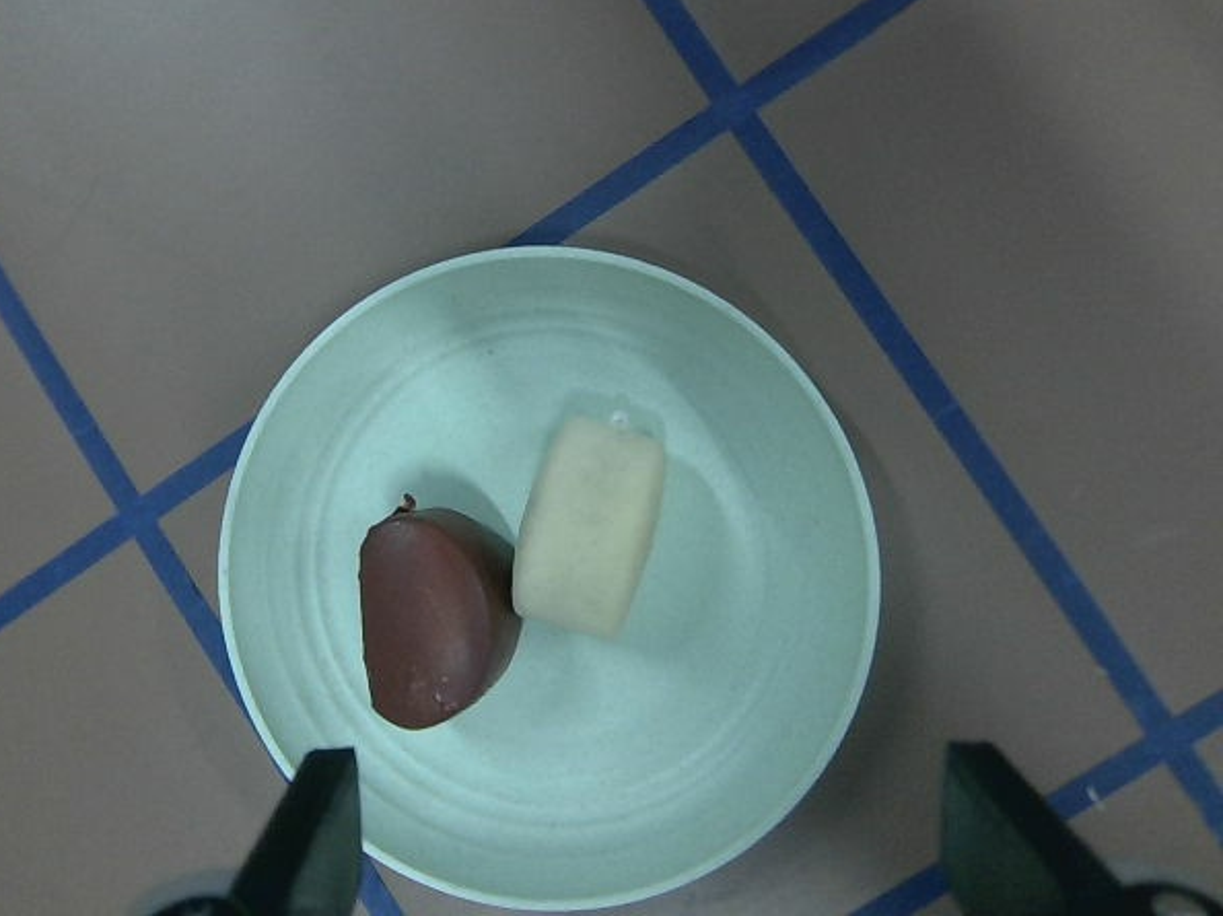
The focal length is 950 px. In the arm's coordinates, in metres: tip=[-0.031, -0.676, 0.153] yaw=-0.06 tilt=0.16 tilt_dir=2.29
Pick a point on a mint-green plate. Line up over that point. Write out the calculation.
Mint-green plate: pixel (626, 762)
Where the gripper would land: (659, 607)
Gap right in the image: about -0.011 m
Gap up in the image: about -0.050 m
Image right, in the arm's axes = (cos(yaw), sin(yaw)) = (cos(-0.06), sin(-0.06)) = (0.998, -0.060)
Image up, in the arm's axes = (-sin(yaw), cos(yaw)) = (0.060, 0.998)
Move = gap right * image right + gap up * image up = -0.011 * (0.998, -0.060) + (-0.050) * (0.060, 0.998) = (-0.014, -0.049) m
New position = tip + move = (-0.031, -0.676) + (-0.014, -0.049) = (-0.045, -0.725) m
Distance to move = sqrt((-0.014)^2 + (-0.049)^2) = 0.051 m
Lined up already (within 0.02 m)? 0.051 >= 0.02, so no
